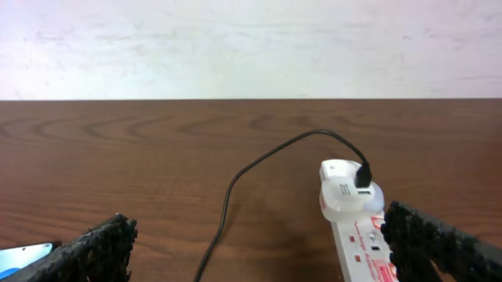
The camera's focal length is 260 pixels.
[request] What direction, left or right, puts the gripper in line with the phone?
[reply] left
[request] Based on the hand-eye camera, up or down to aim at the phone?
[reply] down
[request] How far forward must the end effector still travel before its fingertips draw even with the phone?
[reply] 5.7 in
